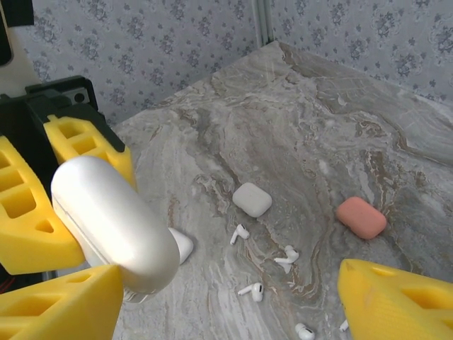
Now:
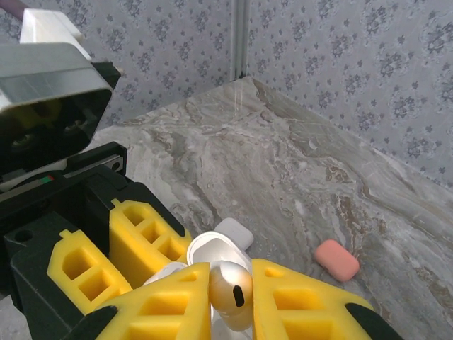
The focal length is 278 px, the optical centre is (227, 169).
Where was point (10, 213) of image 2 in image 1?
out of view
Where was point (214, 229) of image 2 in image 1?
[232, 196]
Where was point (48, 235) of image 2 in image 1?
moved
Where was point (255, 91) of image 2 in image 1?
[281, 55]
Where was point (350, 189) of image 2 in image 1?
[383, 143]
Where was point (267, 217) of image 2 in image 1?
[288, 179]
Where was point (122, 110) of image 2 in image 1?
[154, 94]
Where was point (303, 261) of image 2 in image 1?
[324, 220]
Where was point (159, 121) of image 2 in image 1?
[186, 99]
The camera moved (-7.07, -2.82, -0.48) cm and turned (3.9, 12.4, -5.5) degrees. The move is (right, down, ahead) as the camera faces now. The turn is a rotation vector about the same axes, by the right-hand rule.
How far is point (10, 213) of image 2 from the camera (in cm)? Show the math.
Match in image 1: out of view, so can't triangulate
Estimated depth ≈ 11.2 cm
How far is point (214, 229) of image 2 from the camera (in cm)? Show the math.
Match in image 1: (232, 196)
Lens distortion: small
Without the rotation = (232, 196) rotated by (-3.9, -12.4, 5.5) degrees = (167, 213)
Shift in x = 167 − 214 = -47 px
Pixels from centre = 167 − 227 = -60 px
Depth = (focal length × move right − pixels from centre × move ahead) / shift = (278 × (-7.07) − (-60) × (-0.48)) / (-47) = (-1965.46 − 28.8) / (-47) = -1994.26 / (-47) = 42.4 cm
